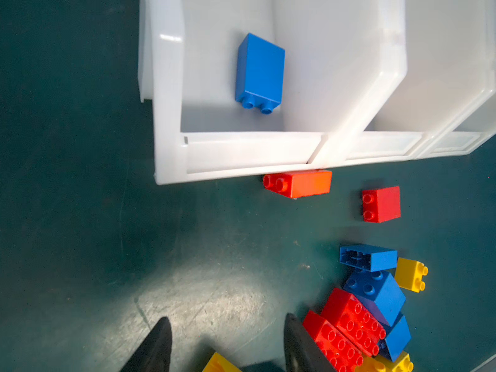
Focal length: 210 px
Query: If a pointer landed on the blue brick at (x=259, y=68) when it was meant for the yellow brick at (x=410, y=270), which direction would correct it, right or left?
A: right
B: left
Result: A
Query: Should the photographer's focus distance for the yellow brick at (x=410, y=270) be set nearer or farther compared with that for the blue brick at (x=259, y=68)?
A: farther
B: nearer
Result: A
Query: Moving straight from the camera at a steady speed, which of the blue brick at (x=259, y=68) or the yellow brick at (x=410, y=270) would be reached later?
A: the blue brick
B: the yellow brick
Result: B
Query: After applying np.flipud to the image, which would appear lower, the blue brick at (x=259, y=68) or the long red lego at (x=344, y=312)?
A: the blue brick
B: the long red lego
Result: A
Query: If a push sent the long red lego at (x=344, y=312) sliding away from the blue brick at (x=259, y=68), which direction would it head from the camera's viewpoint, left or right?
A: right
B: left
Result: A
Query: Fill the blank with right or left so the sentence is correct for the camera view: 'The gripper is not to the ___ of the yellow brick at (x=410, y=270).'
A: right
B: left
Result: A
